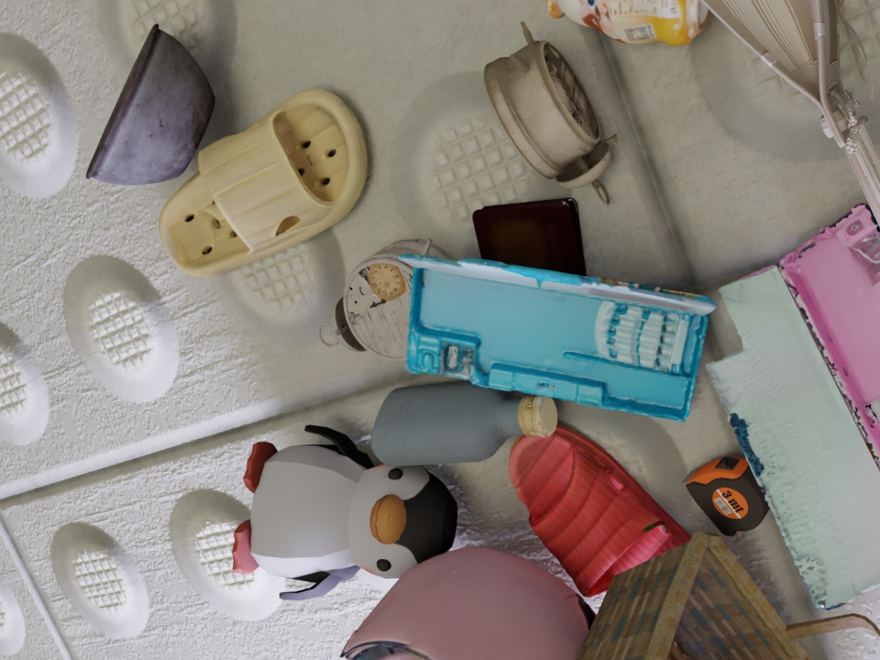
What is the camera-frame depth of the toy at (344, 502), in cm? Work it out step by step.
Edges: (234, 530), (457, 529)
Actual span parallel to the image plane ≈ 20.7 cm
Span in the image = sqrt((457 - 234)^2 + (530 - 529)^2) = 223 px
Focal length ≈ 840 px
Distance from the camera = focal length * actual span / span in the image = 840 * 20.7 / 223 = 78.0 cm
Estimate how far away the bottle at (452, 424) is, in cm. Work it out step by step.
Edges: (372, 428), (557, 419)
Actual span parallel to the image plane ≈ 15.8 cm
Span in the image = sqrt((557 - 372)^2 + (428 - 419)^2) = 185 px
Distance from the camera = focal length * actual span / span in the image = 840 * 15.8 / 185 = 71.7 cm
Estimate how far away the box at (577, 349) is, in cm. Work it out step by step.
Edges: (410, 311), (700, 359)
Actual span parallel to the image plane ≈ 21.8 cm
Span in the image = sqrt((700 - 410)^2 + (359 - 311)^2) = 294 px
Distance from the camera = focal length * actual span / span in the image = 840 * 21.8 / 294 = 62.3 cm
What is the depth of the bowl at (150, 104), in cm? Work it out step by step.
Edges: (178, 39), (112, 184)
Actual span parallel to the image plane ≈ 13.9 cm
Span in the image = sqrt((178 - 112)^2 + (184 - 39)^2) = 159 px
Distance from the camera = focal length * actual span / span in the image = 840 * 13.9 / 159 = 73.4 cm
